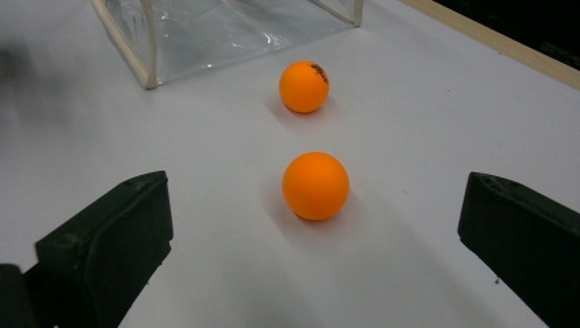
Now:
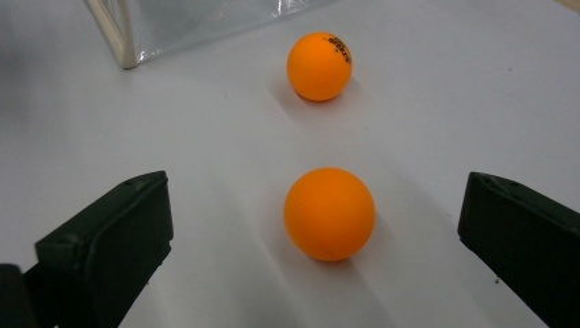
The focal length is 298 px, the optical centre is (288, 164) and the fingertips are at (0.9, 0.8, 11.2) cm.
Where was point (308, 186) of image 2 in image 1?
[300, 164]
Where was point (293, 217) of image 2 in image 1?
[289, 186]
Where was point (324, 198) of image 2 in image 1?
[312, 170]
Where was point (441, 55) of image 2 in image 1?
[397, 79]
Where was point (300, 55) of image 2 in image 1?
[289, 77]
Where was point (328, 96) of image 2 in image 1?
[312, 108]
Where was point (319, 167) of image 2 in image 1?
[307, 152]
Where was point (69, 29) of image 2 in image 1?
[97, 59]
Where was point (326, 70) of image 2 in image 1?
[309, 88]
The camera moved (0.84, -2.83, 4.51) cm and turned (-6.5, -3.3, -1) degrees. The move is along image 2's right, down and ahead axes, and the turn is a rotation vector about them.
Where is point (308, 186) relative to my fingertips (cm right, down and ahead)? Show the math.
In image 1: (300, 164)
Lens distortion: small
Corrected for the turn = (300, 164) rotated by (6.5, 3.3, 1) degrees = (318, 130)
Disparity in y = 130 − 186 = -56 px
Pixels from centre = 130 − 164 = -34 px
Depth = (focal length × move down − pixels from centre × move ahead) / disparity = (298 × (-2.83) − (-34) × 4.51) / (-56) = (-843.34 − (-153.34)) / (-56) = -690 / (-56) = 12.3 cm
Right of the camera = (x − centre x) × depth / focal length = (308 − 288) × 12.3 / 298 = 0.8 cm
Down from the camera = (y − centre y) × depth / focal length = (186 − 164) × 12.3 / 298 = 0.9 cm
Offset = (right, down, depth) − fingertips = (0.8, 0.9, 12.3) − (0.9, 0.8, 11.2) = (-0.1, 0.1, 1.1) cm
Would the fingertips close on that exact spot? maybe
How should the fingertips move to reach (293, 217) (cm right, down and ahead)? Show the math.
In image 1: (289, 186)
Lens distortion: small
Corrected for the turn = (289, 186) rotated by (6.5, 3.3, 1) degrees = (306, 152)
Disparity in y = 152 − 217 = -65 px
Pixels from centre = 152 − 164 = -12 px
Depth = (focal length × move down − pixels from centre × move ahead) / disparity = (298 × (-2.83) − (-12) × 4.51) / (-65) = (-843.34 − (-54.12)) / (-65) = -789.22 / (-65) = 12.1 cm
Right of the camera = (x − centre x) × depth / focal length = (293 − 288) × 12.1 / 298 = 0.2 cm
Down from the camera = (y − centre y) × depth / focal length = (217 − 164) × 12.1 / 298 = 2.2 cm
Offset = (right, down, depth) − fingertips = (0.2, 2.2, 12.1) − (0.9, 0.8, 11.2) = (-0.7, 1.4, 0.9) cm
Would the fingertips close on that exact spot? maybe
